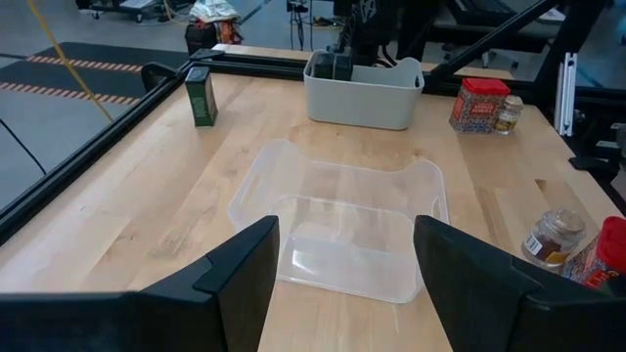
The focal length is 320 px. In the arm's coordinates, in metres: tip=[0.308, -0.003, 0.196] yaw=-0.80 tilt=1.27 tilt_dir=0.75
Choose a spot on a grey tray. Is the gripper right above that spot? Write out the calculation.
Grey tray: at (362, 90)
Spot straight below the gripper: below the image
Gap right in the image ≈ 0.067 m
Gap up in the image ≈ 0.403 m
Image right, in the arm's axes = (cos(yaw), sin(yaw)) = (cos(-0.80), sin(-0.80)) = (0.697, -0.717)
Image up, in the arm's axes = (-sin(yaw), cos(yaw)) = (0.717, 0.697)
Move = gap right × image right + gap up × image up = 0.067 × (0.697, -0.717) + 0.403 × (0.717, 0.697) = (0.336, 0.233) m
Target = tip + move = (0.308, -0.003) + (0.336, 0.233) = (0.644, 0.230) m
Length of the move = √(0.336² + 0.233²) = 0.409 m
Lined up (within 0.02 m)? 0.409 ≥ 0.02, so no
